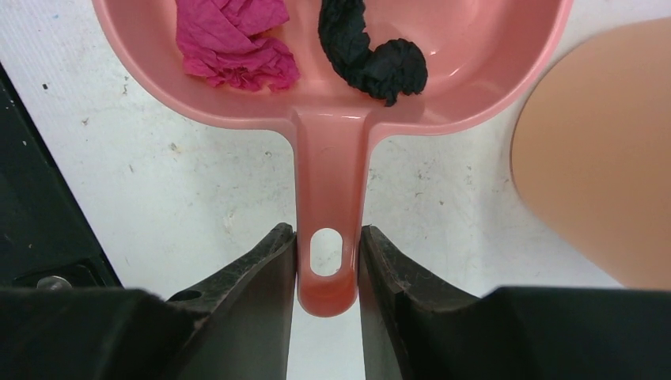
[INFO] the handle at pixel (331, 134) grip opening: 2.4 centimetres
[INFO] camera depth of the pink dustpan at pixel (485, 39): 12.8 centimetres
[INFO] depth of the handle at pixel (331, 134): 11.9 centimetres
